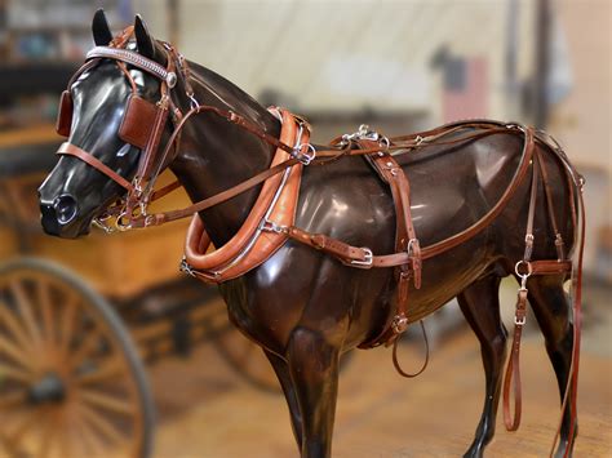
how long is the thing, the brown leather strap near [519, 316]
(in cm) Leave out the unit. 105.0
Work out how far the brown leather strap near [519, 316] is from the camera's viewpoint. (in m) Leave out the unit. 4.374
